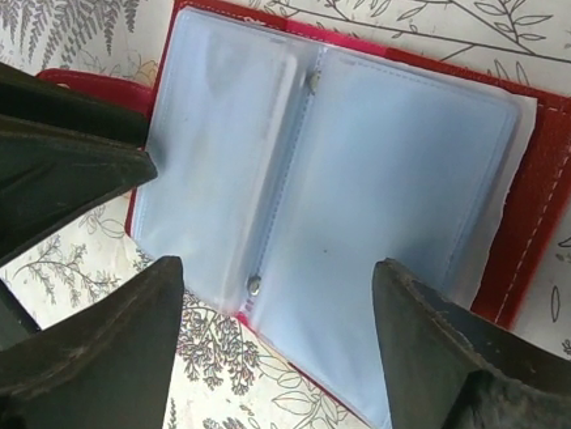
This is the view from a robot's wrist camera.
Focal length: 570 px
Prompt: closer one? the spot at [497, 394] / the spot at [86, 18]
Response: the spot at [497, 394]

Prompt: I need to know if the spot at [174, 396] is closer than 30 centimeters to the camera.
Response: yep

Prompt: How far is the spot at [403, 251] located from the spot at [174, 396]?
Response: 13.5 centimeters

